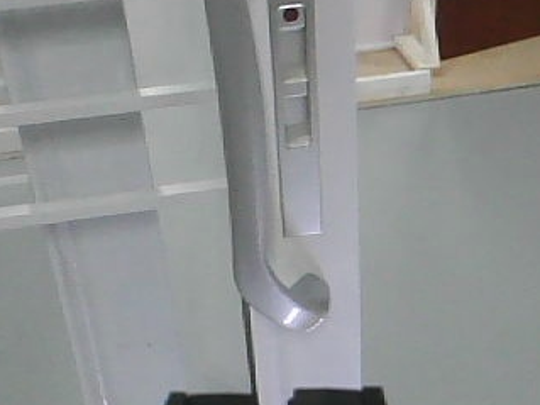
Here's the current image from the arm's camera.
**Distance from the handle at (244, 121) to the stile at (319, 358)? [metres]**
0.21 metres

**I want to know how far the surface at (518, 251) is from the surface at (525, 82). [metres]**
1.06 metres

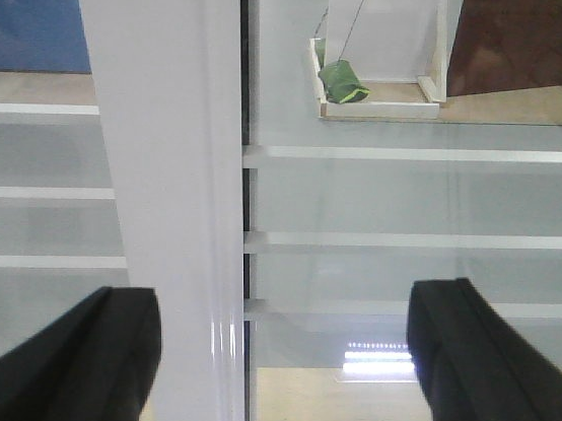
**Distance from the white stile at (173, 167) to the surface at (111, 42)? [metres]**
0.08 metres

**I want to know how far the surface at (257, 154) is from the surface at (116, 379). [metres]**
0.24 metres

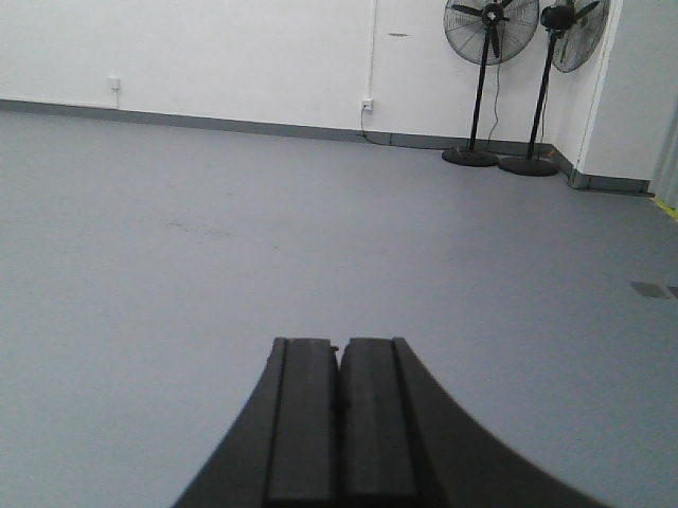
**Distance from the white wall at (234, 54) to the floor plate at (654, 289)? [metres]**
3.25 metres

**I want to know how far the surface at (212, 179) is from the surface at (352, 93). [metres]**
1.41 metres

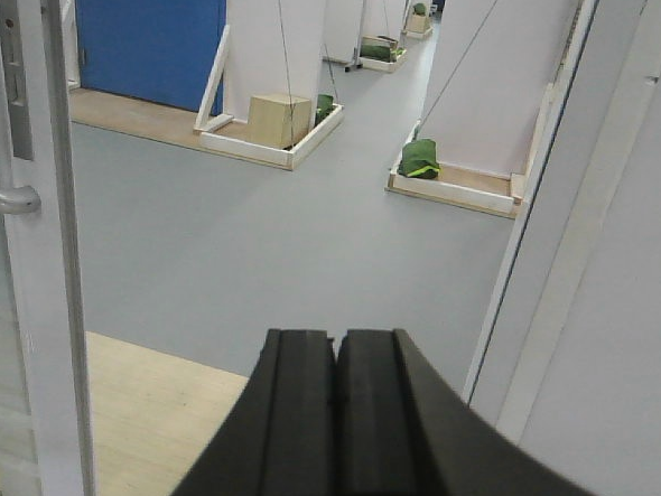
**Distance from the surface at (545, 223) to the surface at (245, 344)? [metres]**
1.28 metres

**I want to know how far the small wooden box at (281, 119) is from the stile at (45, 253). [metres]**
2.36 metres

